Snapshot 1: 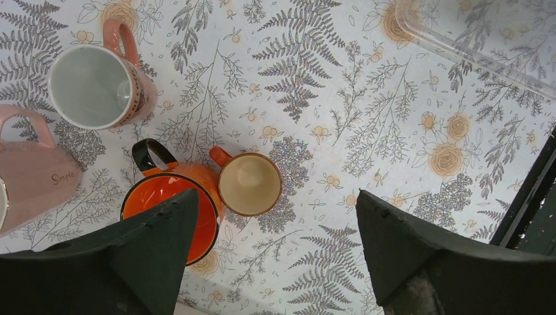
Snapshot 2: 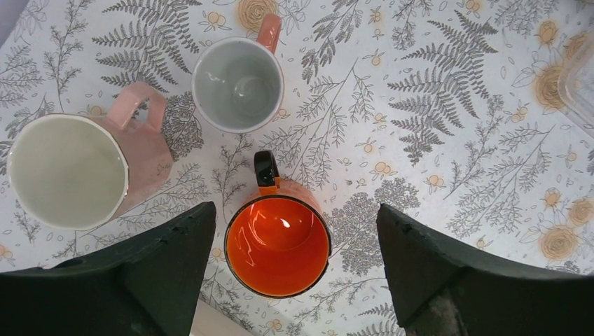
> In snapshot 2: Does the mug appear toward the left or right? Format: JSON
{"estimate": "left"}
